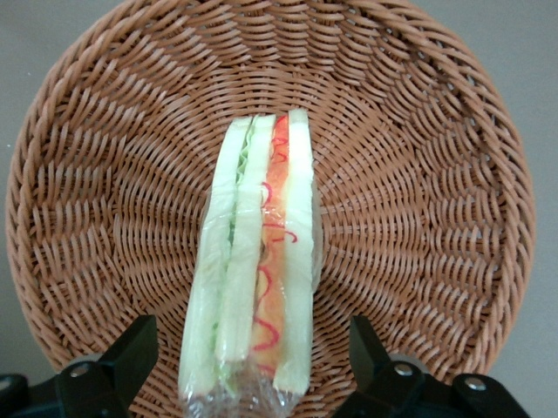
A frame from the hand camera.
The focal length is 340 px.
how much to move the arm left or right and up or down so it lines up with the triangular white-bread sandwich located at (258, 261)
a. 0.00 meters to the right / 0.04 meters up
b. 0.00 meters to the right / 0.04 meters down
a. 0.00 meters to the right / 0.04 meters up
At what distance from the camera does the triangular white-bread sandwich located at (258, 261) appear?
a. 0.04 meters
b. 0.02 meters
c. 0.07 meters
d. 0.13 meters
d. 0.13 meters
